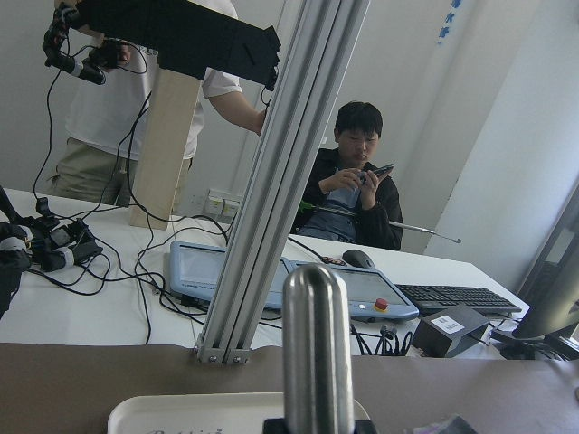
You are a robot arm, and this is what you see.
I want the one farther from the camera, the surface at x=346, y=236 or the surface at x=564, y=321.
surface at x=346, y=236
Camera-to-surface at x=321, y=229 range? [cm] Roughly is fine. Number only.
164
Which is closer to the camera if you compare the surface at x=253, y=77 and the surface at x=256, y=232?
surface at x=256, y=232
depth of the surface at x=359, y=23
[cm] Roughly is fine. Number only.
43
